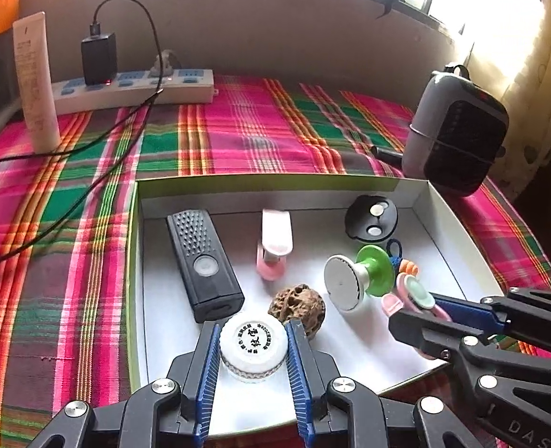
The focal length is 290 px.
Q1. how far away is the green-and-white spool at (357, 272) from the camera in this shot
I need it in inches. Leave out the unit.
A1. 6.0

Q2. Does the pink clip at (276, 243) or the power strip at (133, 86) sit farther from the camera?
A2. power strip

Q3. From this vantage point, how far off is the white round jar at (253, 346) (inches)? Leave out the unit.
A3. 4.0

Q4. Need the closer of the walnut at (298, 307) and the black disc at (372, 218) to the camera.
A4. walnut

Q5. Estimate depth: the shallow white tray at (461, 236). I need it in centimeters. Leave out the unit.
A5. 20.6

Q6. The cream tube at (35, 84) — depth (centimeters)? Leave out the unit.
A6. 17.8

